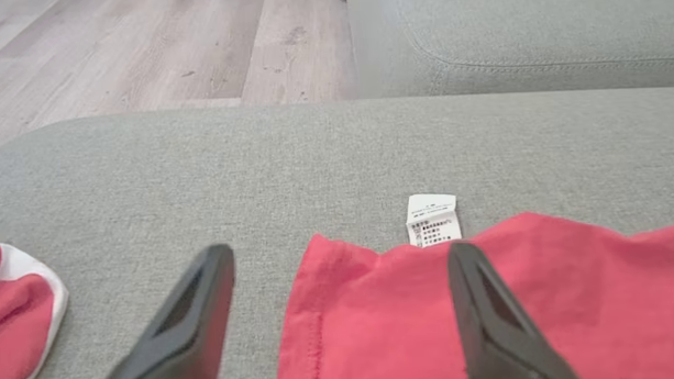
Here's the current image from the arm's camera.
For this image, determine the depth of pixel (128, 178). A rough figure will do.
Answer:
0.34 meters.
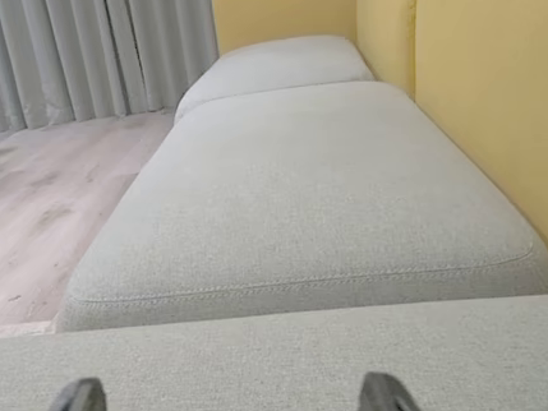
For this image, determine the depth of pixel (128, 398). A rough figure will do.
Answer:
0.40 meters.
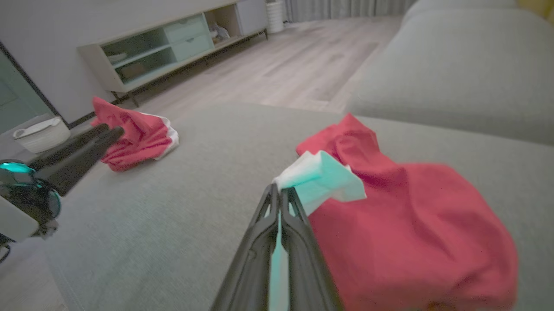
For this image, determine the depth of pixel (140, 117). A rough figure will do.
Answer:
0.39 meters.
